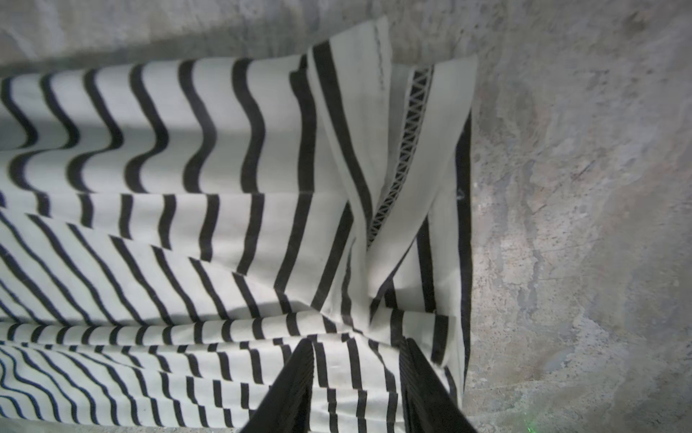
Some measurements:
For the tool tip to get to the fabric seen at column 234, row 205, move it 2 inches left, 2 inches up and 1 inch forward.
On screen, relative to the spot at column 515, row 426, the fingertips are higher.
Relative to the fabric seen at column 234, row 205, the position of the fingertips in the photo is lower.
